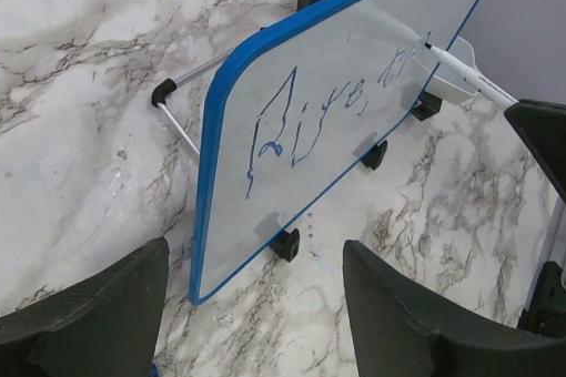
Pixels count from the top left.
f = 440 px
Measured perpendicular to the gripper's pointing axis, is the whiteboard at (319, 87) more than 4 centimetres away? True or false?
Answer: false
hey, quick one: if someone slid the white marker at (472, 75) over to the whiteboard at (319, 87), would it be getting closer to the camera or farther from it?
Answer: closer
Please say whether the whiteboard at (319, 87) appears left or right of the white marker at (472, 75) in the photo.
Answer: left
